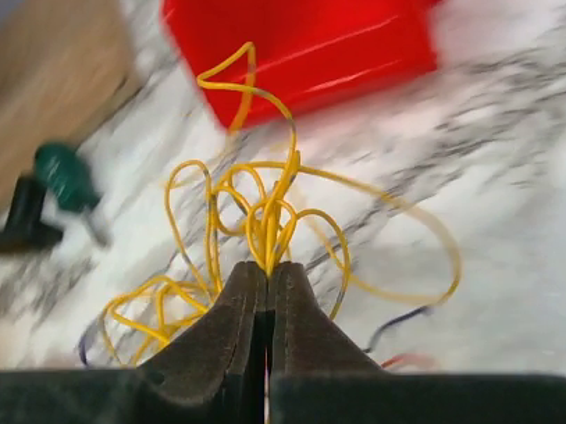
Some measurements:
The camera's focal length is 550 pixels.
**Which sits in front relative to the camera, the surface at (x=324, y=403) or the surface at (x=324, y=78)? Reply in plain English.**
In the comparison between the surface at (x=324, y=403) and the surface at (x=324, y=78), the closer to the camera is the surface at (x=324, y=403).

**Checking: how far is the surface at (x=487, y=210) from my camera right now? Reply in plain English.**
Judging by eye, the surface at (x=487, y=210) is 22.5 cm from the camera.

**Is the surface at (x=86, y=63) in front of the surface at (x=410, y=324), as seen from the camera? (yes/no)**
No

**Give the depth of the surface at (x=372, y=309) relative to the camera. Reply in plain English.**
Seen from the camera, the surface at (x=372, y=309) lies at a depth of 24.2 cm.

